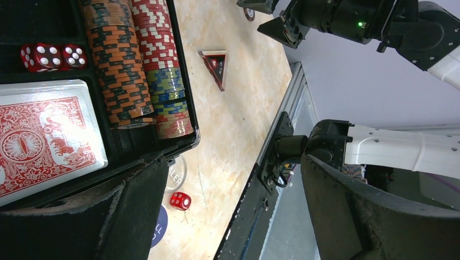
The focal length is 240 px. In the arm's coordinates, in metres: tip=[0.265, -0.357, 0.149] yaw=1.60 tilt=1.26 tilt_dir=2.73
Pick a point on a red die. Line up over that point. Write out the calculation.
Red die: pixel (181, 200)
Where the gripper would land: (121, 163)
Error right in the picture ≈ 0.068 m
Error up in the picture ≈ -0.041 m
Picture right, in the arm's axes = (cos(yaw), sin(yaw)) = (cos(1.60), sin(1.60)) = (-0.029, 1.000)
Picture up, in the arm's axes = (-sin(yaw), cos(yaw)) = (-1.000, -0.029)
Move = error right · picture right + error up · picture up = 0.068 · (-0.029, 1.000) + (-0.041) · (-1.000, -0.029) = (0.039, 0.069) m
New position = tip + move = (0.265, -0.357) + (0.039, 0.069) = (0.304, -0.288) m
Distance to move = √(0.039² + 0.069²) = 0.079 m
Lined up before moving (within 0.02 m)? 0.079 ≥ 0.02, so no
